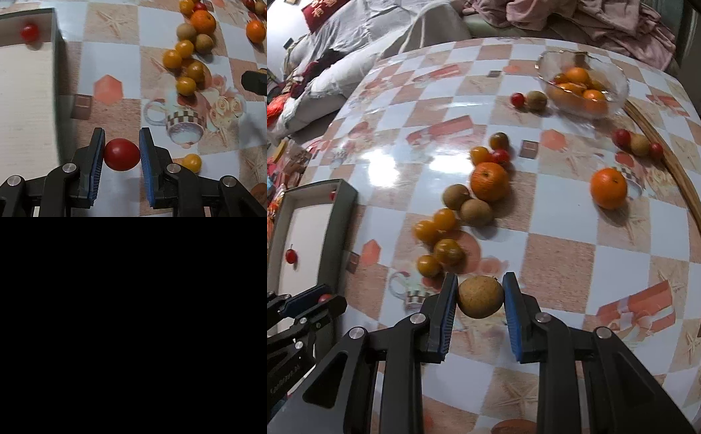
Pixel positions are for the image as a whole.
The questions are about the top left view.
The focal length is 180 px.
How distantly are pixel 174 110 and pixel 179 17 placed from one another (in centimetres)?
13.1

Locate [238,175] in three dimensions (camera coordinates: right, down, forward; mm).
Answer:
(136, 91, 198)

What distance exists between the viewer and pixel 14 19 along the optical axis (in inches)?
5.97

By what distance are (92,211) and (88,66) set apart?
0.497 feet

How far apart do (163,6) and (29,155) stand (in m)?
0.248

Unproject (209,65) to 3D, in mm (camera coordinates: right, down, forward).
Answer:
(99, -53, 219)

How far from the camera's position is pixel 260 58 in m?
0.246

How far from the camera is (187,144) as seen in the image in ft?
0.633

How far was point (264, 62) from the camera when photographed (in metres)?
0.247

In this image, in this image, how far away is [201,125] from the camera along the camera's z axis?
7.89 inches

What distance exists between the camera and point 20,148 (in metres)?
0.152

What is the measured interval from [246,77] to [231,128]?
8.2cm

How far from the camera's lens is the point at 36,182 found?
0.224 ft

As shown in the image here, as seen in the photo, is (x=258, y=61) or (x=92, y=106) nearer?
(x=92, y=106)

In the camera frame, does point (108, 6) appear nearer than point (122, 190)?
No

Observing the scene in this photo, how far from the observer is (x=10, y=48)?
0.555ft

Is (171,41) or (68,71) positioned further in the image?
(171,41)
